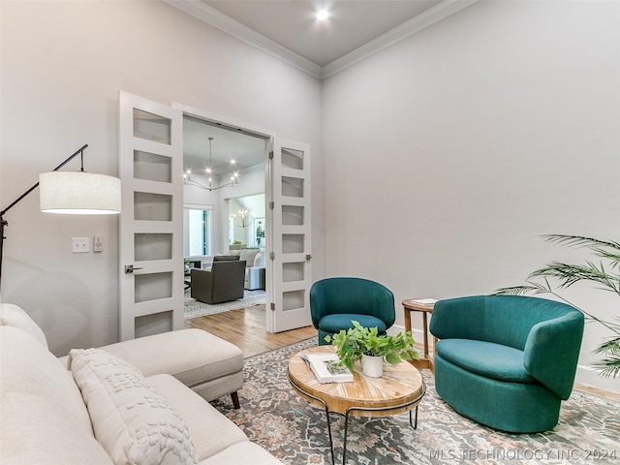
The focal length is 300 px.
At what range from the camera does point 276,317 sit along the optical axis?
3936 millimetres

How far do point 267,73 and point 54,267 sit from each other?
3.19 metres

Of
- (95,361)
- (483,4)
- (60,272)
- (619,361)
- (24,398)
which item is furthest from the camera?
(483,4)

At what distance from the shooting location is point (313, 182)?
4543mm

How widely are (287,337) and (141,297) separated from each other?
1.74 m

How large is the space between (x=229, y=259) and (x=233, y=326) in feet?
10.9

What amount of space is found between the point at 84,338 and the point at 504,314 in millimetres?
3381

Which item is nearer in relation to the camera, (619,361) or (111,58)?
(619,361)

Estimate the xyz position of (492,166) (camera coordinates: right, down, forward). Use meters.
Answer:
(1.82, -0.66, 3.04)

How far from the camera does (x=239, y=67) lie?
12.1 feet

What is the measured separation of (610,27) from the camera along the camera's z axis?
7.97 feet

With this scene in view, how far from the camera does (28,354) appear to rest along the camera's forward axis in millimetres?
983

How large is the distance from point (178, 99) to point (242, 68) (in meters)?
1.00

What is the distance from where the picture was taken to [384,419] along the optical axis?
2.02m

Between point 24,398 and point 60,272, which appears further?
point 60,272

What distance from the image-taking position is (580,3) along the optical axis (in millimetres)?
2547

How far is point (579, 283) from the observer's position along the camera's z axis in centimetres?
257

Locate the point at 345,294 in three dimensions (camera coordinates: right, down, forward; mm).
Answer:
(372, 657, 3205)

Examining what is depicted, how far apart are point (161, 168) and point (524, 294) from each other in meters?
3.65

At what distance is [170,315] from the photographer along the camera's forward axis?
9.75 ft

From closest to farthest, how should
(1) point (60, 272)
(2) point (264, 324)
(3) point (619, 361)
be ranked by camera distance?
(3) point (619, 361)
(1) point (60, 272)
(2) point (264, 324)

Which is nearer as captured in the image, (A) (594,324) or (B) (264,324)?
(A) (594,324)

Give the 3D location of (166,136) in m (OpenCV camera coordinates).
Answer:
(-1.42, -0.95, 3.01)
